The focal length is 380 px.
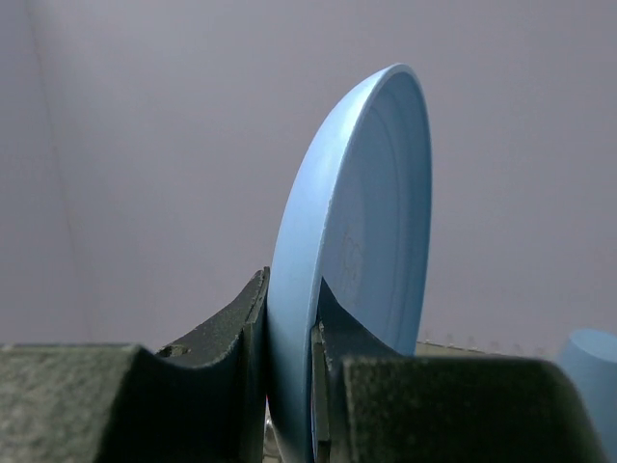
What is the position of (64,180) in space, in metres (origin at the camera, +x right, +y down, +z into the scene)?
(-0.422, -0.093, 0.649)

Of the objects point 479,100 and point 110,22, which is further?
point 110,22

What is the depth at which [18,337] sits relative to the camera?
23.11 inches

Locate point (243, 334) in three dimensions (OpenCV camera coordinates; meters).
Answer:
(-0.014, 0.022, 0.085)

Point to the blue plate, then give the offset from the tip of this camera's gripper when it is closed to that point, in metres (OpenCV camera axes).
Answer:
(366, 222), offset (0.040, -0.024, 0.067)

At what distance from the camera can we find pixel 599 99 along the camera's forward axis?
0.472 metres

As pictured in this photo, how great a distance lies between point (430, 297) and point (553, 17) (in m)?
0.402

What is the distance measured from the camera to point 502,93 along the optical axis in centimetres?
49.0

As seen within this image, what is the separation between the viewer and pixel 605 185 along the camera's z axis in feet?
1.634

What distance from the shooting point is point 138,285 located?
68.5 cm

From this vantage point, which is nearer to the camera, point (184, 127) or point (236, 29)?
point (236, 29)

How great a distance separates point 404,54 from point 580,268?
39.2 cm

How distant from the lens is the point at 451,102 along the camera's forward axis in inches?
19.84

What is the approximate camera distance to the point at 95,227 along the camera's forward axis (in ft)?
2.180

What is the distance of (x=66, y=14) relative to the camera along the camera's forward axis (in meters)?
0.569

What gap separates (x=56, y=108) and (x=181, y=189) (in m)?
0.245

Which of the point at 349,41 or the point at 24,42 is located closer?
the point at 349,41

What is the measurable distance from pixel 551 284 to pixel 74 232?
793 millimetres
